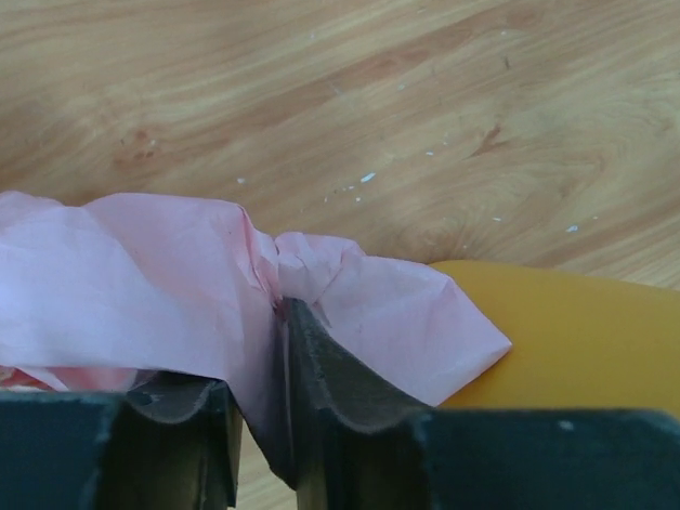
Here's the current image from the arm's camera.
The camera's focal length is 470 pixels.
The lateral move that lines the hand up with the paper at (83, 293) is 4.5 centimetres to the left.
